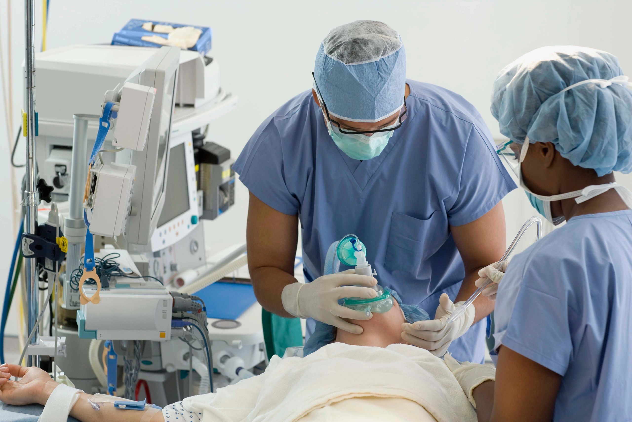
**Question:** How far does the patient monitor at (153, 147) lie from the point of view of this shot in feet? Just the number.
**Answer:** 5.1

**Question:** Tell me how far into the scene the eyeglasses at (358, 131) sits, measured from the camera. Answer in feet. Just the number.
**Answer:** 4.9

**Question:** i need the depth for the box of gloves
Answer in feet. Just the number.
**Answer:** 7.0

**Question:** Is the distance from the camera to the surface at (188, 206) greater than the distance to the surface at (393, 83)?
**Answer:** yes

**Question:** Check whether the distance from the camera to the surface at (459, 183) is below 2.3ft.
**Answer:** no

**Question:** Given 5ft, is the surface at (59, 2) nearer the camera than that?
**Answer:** no

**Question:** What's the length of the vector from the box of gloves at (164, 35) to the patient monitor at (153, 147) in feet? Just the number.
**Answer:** 2.2

